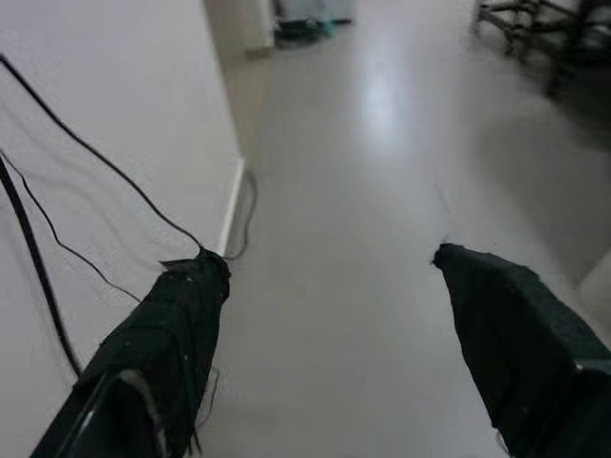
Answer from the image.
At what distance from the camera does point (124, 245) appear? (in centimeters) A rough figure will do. 57 cm.
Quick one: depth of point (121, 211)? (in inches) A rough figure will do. 22 in.
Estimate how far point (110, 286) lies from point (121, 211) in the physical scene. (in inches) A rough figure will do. 4 in.
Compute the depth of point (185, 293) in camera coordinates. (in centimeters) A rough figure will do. 8 cm.
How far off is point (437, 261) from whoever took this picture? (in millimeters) 114 mm.
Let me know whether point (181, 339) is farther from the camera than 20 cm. No.
